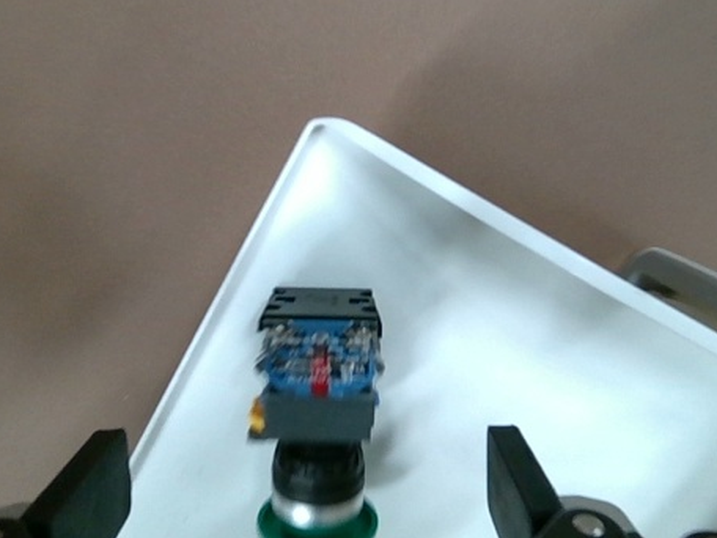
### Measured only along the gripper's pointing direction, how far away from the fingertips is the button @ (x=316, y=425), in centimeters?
2.2

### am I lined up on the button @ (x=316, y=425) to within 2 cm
Yes.

